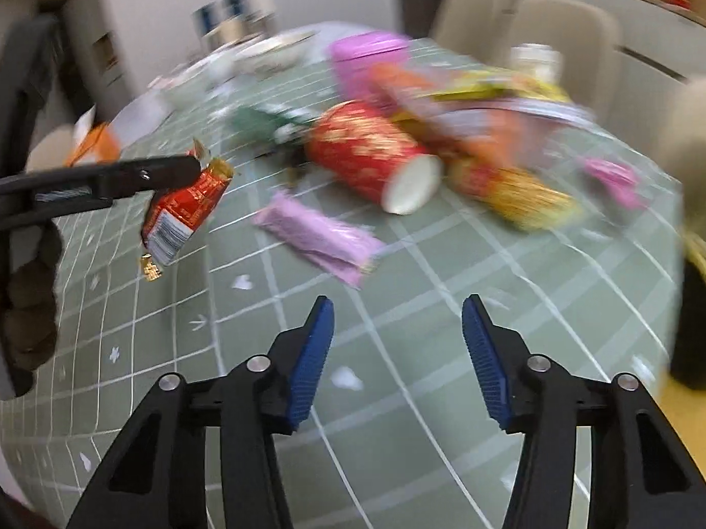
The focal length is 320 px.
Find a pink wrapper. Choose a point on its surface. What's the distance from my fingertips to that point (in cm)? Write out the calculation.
Where the fingertips would meet: pixel (400, 312), depth ≈ 12.9 cm
Pink wrapper: pixel (321, 239), depth ≈ 21.2 cm
Ahead = object depth - fingertip depth = 21.2 - 12.9 = 8.3 cm
Right of the fingertips ≈ -5.4 cm
Down from the fingertips ≈ -2.7 cm
Distance = √(ahead² + right² + down²) = √(8.3² + (-5.4)² + (-2.7)²) = 10.3 cm
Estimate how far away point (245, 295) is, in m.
0.201
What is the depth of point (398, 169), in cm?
20.8
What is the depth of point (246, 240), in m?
0.237
